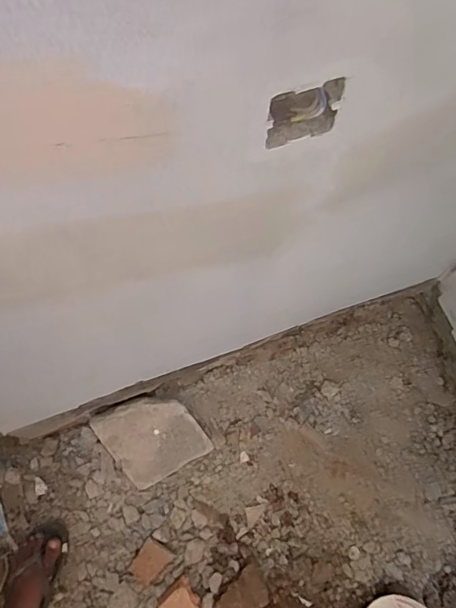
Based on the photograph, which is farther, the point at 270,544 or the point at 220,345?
the point at 270,544

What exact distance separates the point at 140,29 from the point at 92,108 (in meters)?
0.063

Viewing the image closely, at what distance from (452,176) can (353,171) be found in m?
0.187

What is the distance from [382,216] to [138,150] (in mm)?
426

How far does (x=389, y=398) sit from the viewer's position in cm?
121.6

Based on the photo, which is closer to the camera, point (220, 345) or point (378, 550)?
point (220, 345)

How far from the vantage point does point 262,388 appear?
1216 millimetres

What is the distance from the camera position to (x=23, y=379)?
720mm

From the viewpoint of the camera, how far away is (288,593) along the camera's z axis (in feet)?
3.428

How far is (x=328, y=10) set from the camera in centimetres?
30.7

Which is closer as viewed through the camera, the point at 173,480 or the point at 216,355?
the point at 216,355

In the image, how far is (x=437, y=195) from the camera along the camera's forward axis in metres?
0.667

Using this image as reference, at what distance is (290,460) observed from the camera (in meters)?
1.168

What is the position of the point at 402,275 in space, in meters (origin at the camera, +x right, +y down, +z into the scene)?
(0.353, -0.057, 0.956)

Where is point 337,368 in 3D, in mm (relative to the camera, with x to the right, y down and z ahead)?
(286, 168, 1234)

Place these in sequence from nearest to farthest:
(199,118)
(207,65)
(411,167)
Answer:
(207,65), (199,118), (411,167)

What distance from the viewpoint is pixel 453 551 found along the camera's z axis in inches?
43.38

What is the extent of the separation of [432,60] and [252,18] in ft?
0.584

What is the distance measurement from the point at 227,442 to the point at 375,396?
400 millimetres

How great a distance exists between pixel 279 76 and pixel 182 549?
1.034 meters

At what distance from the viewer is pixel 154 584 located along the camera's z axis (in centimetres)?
103.6

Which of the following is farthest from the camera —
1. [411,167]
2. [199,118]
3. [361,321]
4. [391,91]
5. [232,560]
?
[361,321]

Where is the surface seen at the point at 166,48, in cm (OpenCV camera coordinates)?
(-3.8, -15.7, 28.9)
